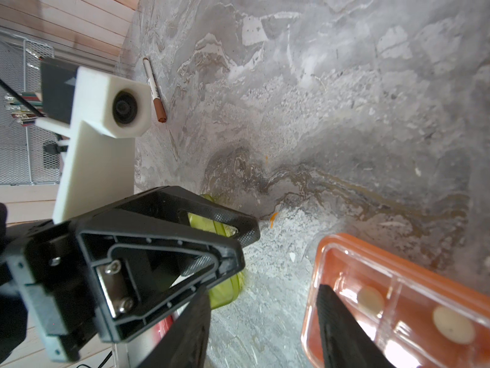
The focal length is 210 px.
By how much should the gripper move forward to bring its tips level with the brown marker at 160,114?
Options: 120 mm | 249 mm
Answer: 249 mm
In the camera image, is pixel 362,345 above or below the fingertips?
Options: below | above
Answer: below
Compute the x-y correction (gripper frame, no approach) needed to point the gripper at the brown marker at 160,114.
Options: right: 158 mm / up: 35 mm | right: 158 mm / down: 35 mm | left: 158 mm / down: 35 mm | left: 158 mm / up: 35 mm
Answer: left: 158 mm / up: 35 mm
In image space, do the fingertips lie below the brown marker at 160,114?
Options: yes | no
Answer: yes
